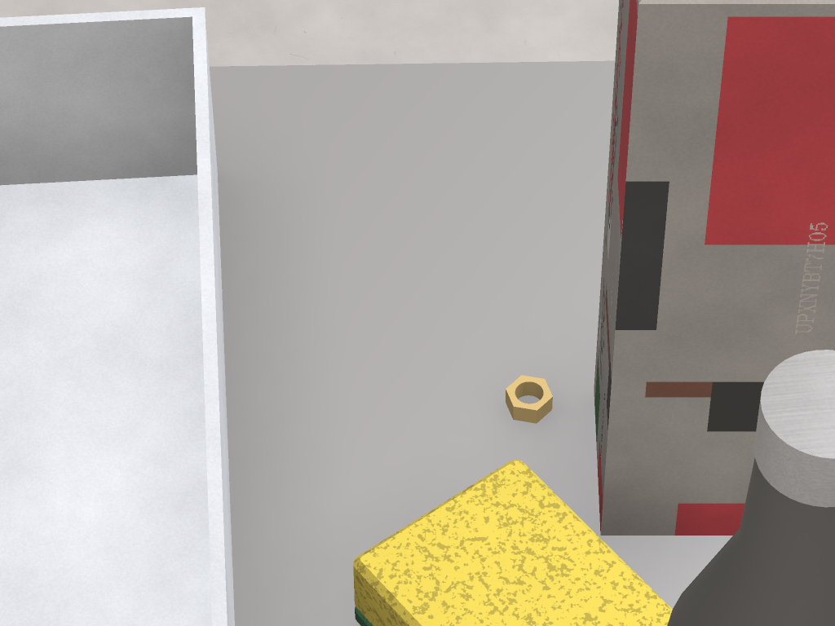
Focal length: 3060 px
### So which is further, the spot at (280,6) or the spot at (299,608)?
The spot at (280,6)

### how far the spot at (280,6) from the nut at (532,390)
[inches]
49.4 inches

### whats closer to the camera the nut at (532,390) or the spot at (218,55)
The nut at (532,390)

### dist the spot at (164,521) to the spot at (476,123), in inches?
7.7 inches

